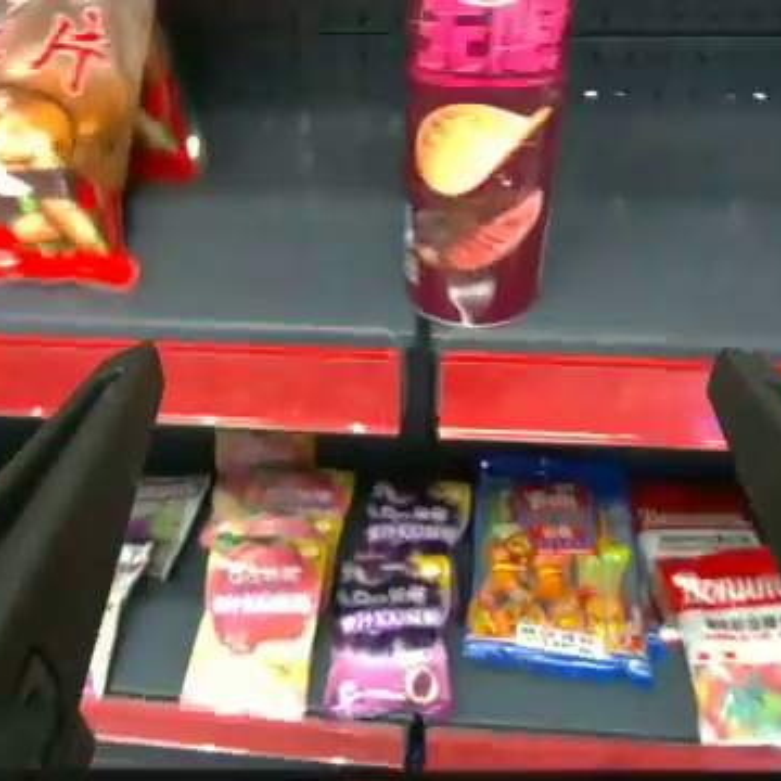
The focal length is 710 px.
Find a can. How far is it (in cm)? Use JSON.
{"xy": [487, 57], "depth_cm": 25.8}
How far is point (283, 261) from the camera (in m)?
0.380
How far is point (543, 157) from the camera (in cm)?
28.8
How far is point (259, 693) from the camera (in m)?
0.624
